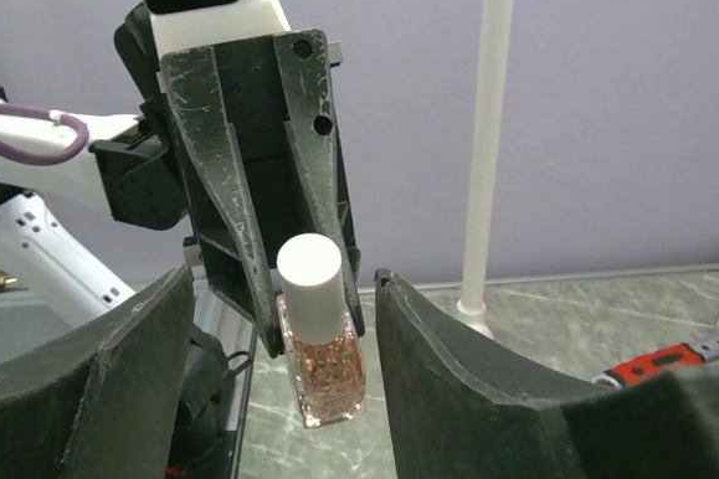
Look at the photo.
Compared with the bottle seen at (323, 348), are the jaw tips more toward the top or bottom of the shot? top
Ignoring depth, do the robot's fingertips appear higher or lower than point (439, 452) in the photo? higher
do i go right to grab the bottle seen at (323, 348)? yes
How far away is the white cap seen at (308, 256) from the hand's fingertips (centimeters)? roughly 2.2cm
